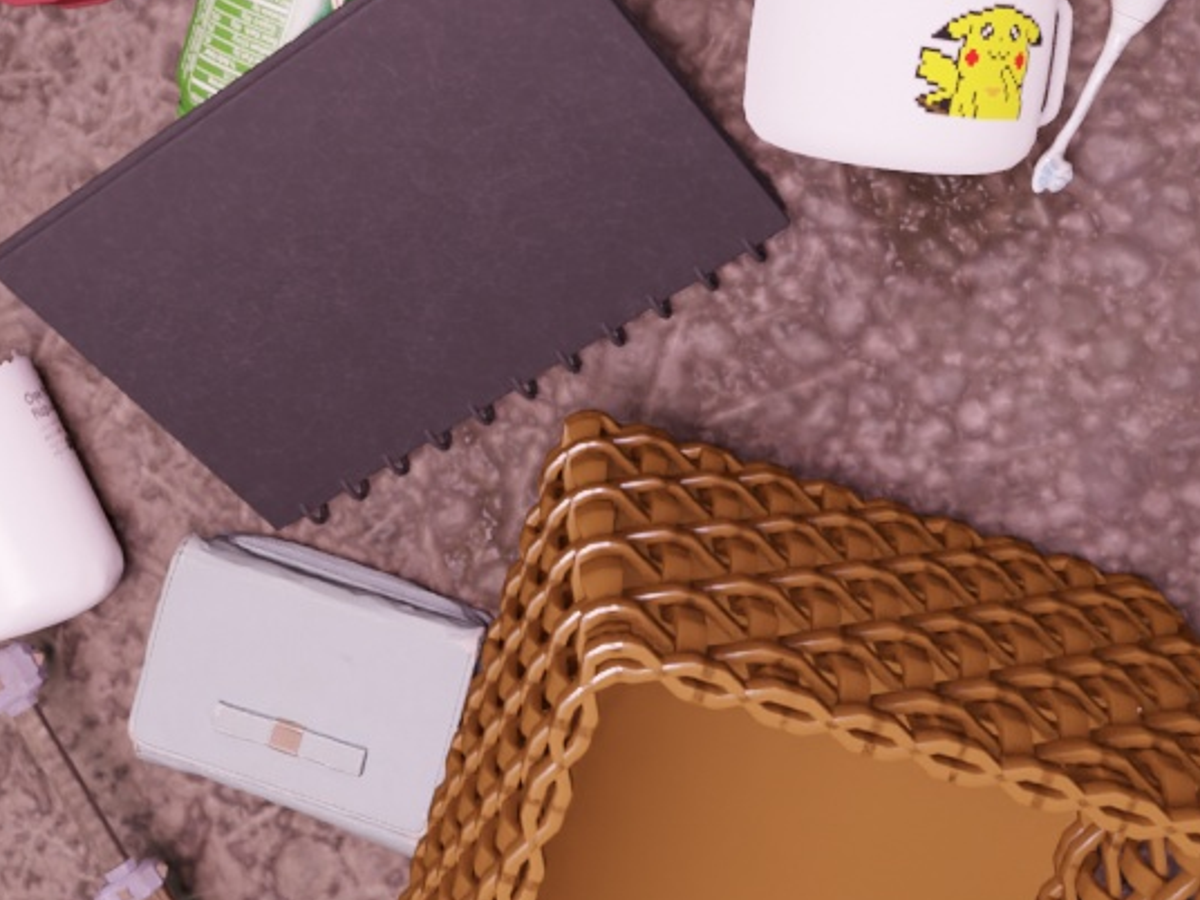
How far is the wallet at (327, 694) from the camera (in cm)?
78.3
